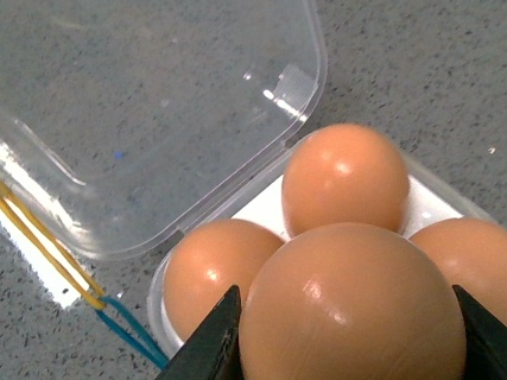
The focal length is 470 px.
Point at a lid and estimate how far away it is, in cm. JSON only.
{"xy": [124, 54], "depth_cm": 25.3}
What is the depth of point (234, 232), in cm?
12.7
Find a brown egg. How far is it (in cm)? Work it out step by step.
Location: (354, 341)
Opposite edges: (240, 344), (464, 344)
Size in the image = 464 − 240 = 224 px
Real size ≈ 3.7 cm
Distance = focal length × real size ÷ size in the image = 470 × 3.7 ÷ 224 = 7.8 cm
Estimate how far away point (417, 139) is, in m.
0.20
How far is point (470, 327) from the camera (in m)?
0.08
